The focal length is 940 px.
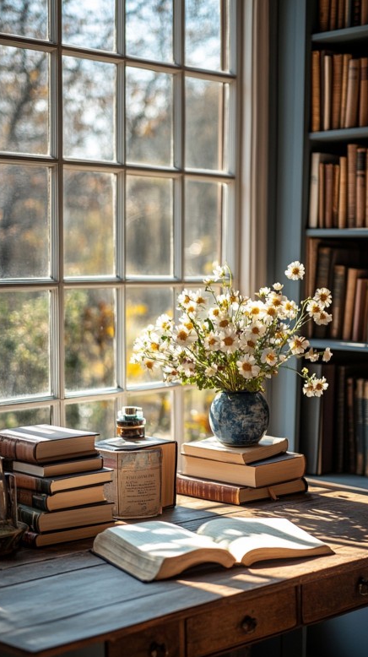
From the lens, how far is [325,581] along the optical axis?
2.03m

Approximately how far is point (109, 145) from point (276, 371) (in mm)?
839

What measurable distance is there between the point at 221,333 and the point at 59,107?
775 millimetres

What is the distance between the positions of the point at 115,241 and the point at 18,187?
38 centimetres

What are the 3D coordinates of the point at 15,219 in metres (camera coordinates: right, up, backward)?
(-0.45, 0.29, -2.55)

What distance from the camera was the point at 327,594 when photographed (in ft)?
6.70

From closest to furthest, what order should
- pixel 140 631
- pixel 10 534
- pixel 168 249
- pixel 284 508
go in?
pixel 140 631
pixel 10 534
pixel 284 508
pixel 168 249

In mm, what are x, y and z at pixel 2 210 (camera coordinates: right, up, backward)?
(-485, 314, -2523)

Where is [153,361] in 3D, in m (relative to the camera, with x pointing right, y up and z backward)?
(-0.08, -0.09, -2.60)

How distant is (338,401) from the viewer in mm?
3094

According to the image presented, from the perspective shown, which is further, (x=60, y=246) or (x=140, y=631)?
(x=60, y=246)

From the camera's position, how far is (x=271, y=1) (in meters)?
3.10

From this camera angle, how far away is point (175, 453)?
2.44m

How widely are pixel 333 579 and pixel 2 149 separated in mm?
1386

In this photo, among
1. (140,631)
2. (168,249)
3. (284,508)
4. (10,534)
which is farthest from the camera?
(168,249)

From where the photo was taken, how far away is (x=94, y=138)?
2740 mm

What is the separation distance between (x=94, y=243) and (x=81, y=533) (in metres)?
0.93

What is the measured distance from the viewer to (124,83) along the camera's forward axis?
2.80 m

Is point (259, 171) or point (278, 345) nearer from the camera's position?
point (278, 345)

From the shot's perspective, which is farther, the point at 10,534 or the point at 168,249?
the point at 168,249

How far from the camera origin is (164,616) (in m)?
1.70

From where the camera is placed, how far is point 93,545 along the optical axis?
2089 mm

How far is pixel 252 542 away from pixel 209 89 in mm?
1617
